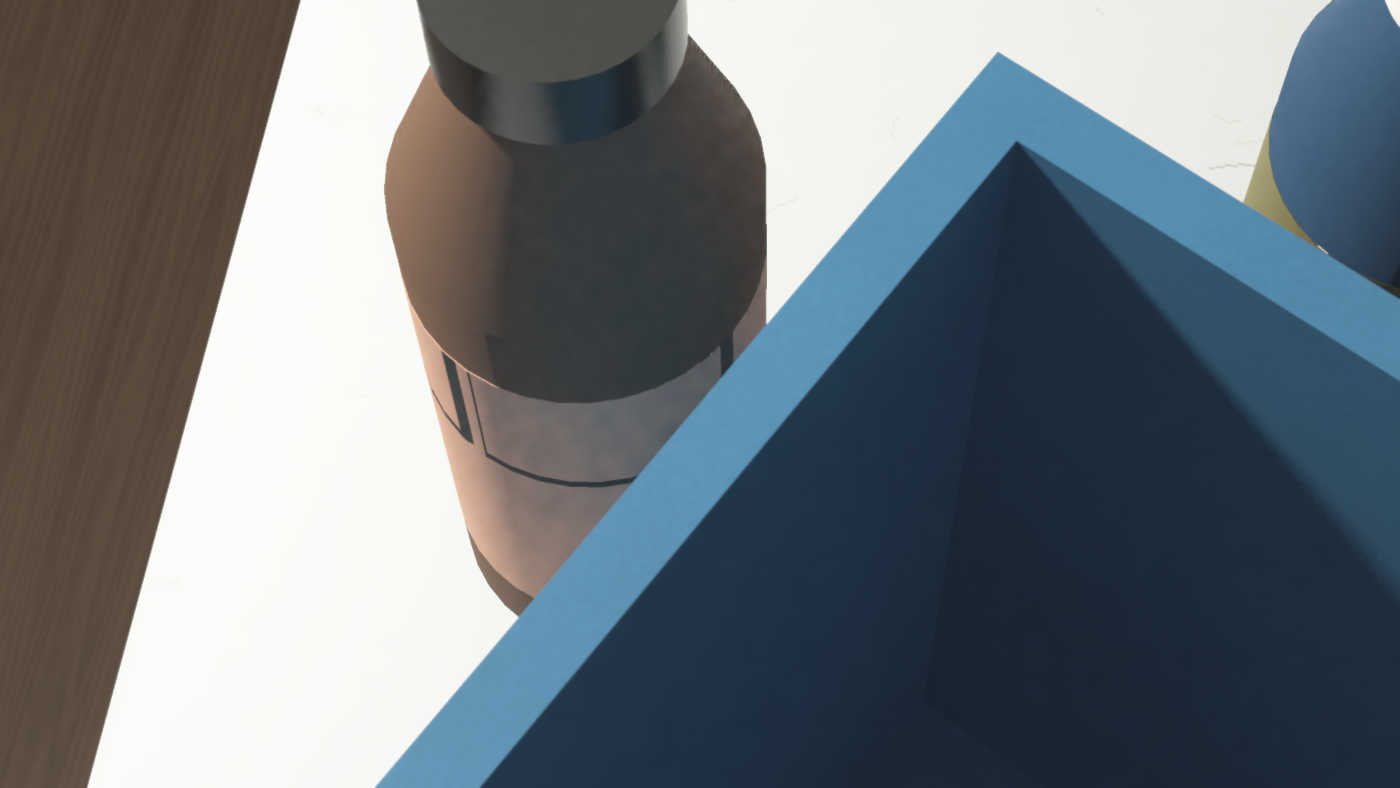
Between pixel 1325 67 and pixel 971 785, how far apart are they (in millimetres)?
126

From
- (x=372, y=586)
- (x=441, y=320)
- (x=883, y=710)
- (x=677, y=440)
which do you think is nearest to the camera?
(x=677, y=440)

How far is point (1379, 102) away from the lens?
332 mm

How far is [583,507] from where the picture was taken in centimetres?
36.7

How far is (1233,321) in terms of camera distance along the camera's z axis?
0.851ft

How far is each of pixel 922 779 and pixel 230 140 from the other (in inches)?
45.45

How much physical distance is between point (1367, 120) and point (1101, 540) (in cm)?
6.5

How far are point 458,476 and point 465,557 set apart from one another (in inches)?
1.61

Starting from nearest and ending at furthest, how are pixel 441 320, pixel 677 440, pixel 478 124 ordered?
1. pixel 677 440
2. pixel 478 124
3. pixel 441 320

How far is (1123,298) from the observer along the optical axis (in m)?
0.27

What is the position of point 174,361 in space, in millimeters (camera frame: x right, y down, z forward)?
(-285, -18, 1442)

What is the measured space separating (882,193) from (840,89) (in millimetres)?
207

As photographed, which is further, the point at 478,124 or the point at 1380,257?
the point at 1380,257

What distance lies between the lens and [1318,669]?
0.31m

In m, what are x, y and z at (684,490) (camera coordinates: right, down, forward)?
(-0.001, 0.009, 0.245)

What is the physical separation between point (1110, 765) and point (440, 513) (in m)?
0.12

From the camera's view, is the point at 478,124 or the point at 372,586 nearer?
the point at 478,124

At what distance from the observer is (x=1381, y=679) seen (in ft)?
0.98

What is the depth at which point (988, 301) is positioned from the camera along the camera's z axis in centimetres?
29.0

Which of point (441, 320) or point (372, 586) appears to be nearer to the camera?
point (441, 320)

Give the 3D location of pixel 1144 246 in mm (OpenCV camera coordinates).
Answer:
(43, -14, 260)

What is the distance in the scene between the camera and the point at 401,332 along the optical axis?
44.3 centimetres

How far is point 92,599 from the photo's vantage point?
4.539 ft
